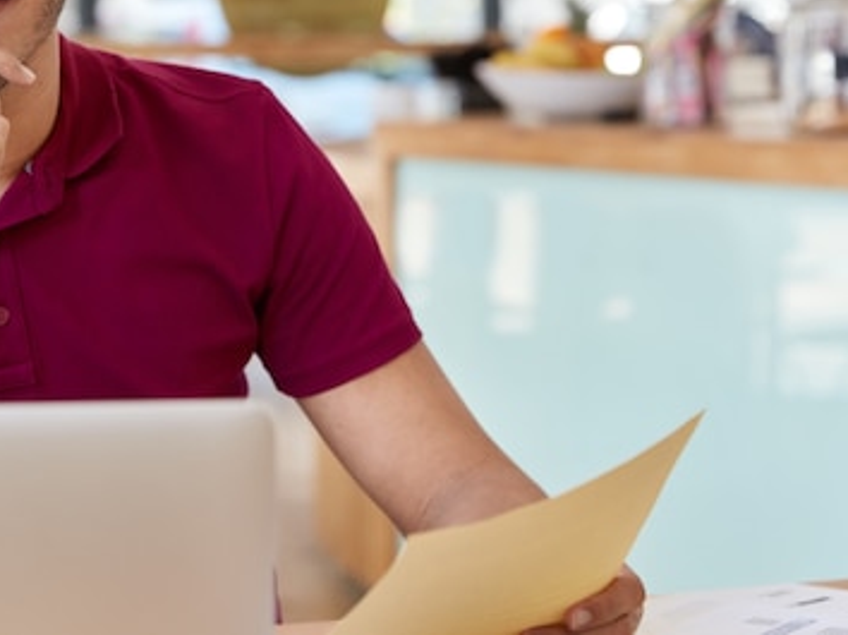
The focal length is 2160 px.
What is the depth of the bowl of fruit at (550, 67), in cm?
379.1
